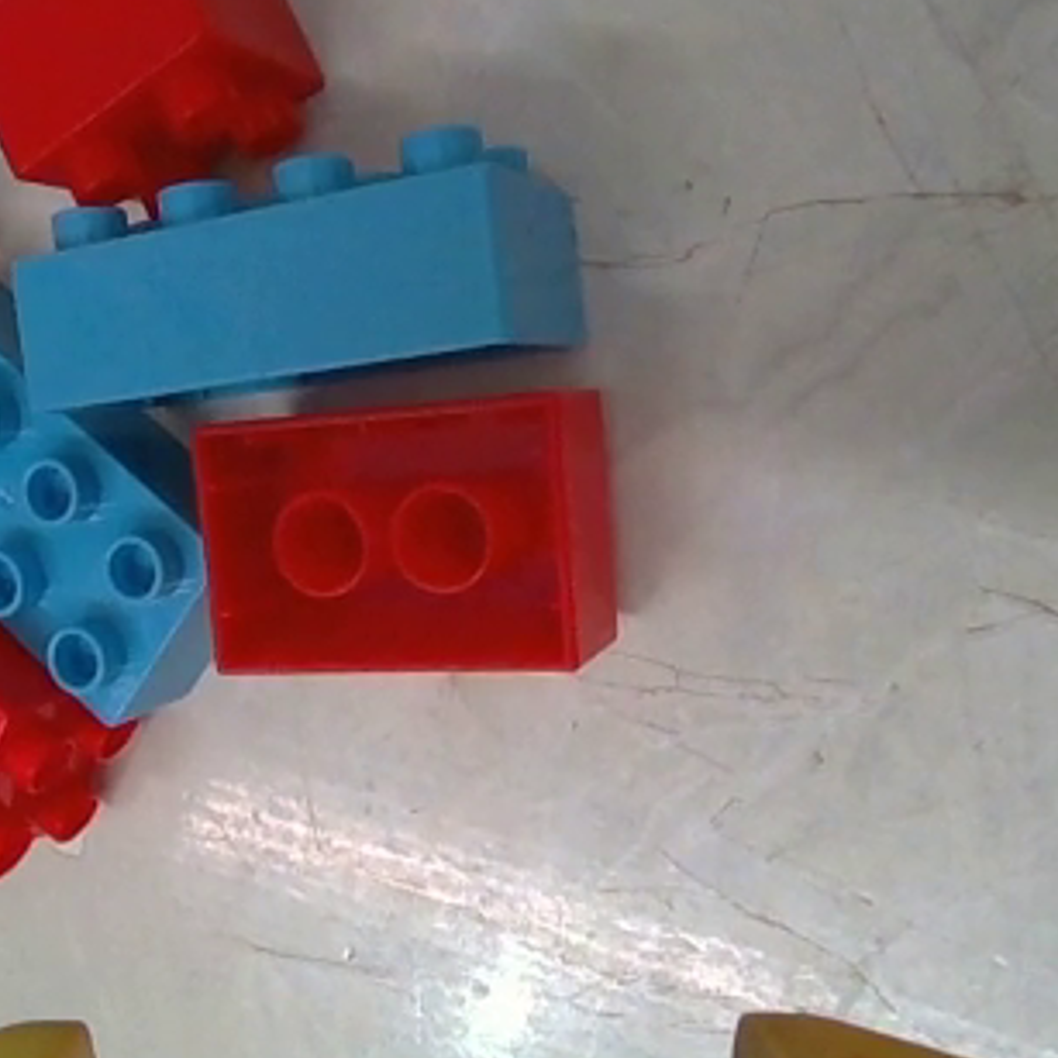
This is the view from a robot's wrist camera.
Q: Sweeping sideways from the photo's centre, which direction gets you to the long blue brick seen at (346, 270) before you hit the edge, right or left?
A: Left
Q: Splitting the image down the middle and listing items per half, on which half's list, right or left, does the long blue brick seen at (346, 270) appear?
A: Left
